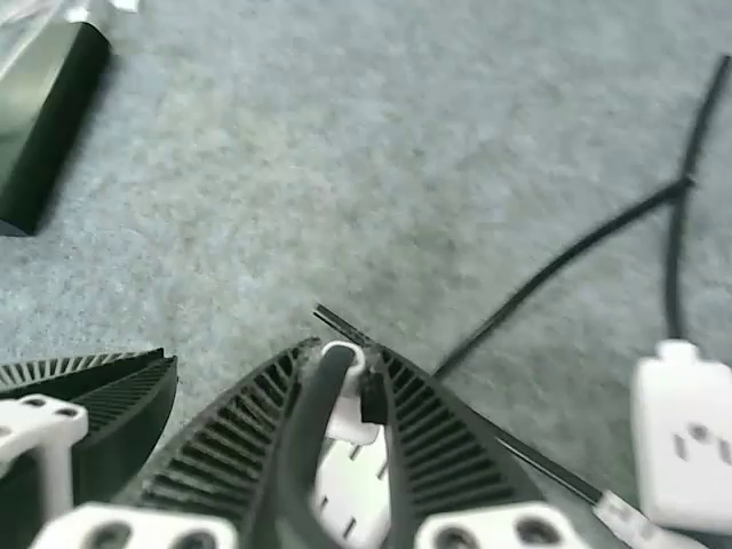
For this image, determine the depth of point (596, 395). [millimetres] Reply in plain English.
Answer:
Looks like 189 mm.
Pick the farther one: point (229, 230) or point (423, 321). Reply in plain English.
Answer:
Farther: point (229, 230)
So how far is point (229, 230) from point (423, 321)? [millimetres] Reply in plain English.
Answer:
The distance is about 113 mm.
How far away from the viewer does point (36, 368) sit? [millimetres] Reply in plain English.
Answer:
I'd estimate 164 mm.
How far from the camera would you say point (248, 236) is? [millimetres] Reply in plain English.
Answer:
Roughly 258 mm.
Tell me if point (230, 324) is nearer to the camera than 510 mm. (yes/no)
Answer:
yes
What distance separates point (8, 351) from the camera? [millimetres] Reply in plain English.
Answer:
Around 269 mm.
